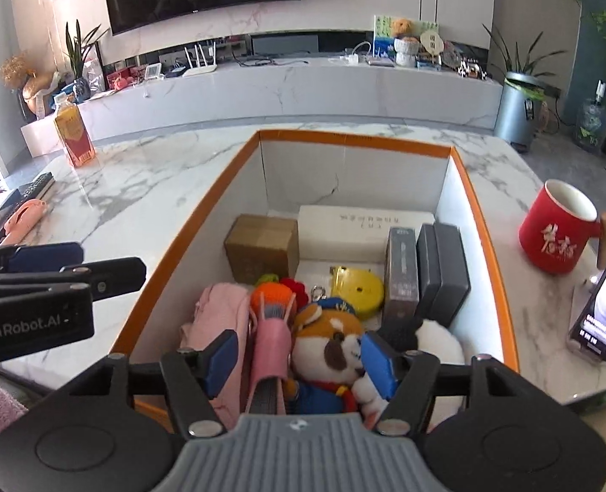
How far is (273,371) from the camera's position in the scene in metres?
0.173

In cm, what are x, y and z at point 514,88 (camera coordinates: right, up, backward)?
(112.5, 86.1, -128.4)

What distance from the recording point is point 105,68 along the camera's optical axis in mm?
1712

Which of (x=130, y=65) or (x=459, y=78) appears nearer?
(x=459, y=78)

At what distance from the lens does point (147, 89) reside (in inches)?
63.40

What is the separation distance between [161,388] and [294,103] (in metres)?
1.817

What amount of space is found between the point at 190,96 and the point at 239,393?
74.26 inches

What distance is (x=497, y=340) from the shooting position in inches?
5.64

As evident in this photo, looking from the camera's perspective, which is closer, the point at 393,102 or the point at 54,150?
the point at 393,102

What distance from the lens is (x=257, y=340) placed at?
19.0cm

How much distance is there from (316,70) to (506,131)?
1115mm

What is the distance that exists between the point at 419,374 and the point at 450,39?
84.36 inches

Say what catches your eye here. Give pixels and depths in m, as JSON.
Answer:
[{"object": "box", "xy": [483, 229], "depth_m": 0.193}]

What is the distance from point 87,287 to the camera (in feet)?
0.285

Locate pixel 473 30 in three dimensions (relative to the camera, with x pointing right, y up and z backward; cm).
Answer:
(105.2, 135.8, -144.1)

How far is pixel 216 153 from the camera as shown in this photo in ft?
1.790

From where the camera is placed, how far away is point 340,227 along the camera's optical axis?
1.084 ft

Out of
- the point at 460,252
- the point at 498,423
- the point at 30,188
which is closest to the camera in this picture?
the point at 498,423
